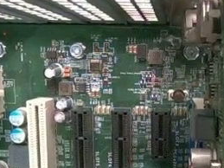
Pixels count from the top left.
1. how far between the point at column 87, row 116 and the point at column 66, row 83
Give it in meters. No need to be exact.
0.02 meters
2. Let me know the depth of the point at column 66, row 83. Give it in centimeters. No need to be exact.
19 centimeters
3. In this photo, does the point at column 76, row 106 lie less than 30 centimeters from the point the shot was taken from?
yes
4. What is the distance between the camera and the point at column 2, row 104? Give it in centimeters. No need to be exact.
19 centimeters
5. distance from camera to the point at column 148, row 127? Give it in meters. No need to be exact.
0.18 meters
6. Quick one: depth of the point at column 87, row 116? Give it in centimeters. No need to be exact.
18 centimeters
